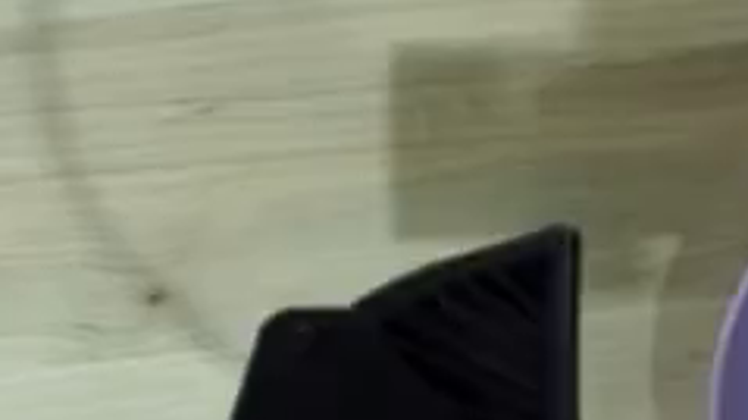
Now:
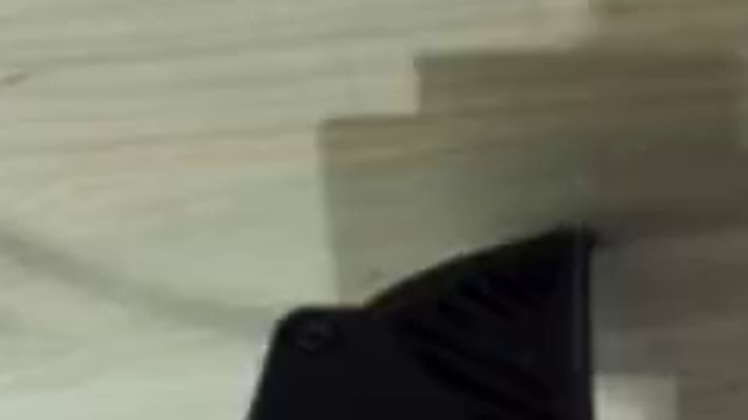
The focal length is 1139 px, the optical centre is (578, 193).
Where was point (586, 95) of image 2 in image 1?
[585, 126]
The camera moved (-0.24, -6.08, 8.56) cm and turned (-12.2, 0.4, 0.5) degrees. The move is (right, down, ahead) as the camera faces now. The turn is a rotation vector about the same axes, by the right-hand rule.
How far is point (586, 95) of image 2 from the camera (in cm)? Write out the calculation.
Same point in image 1: (585, 126)
Lens distortion: small
Corrected for the turn = (585, 126) rotated by (12.2, -0.4, -0.5) degrees = (575, -124)
Disparity in y = -124 - 95 = -219 px
Pixels from centre = -124 - 193 = -317 px
Depth = (focal length * move down - pixels from centre * move ahead) / disparity = (1139 * (-6.08) - (-317) * 8.56) / (-219) = (-6925.12 - (-2713.52)) / (-219) = -4211.6 / (-219) = 19.2 cm
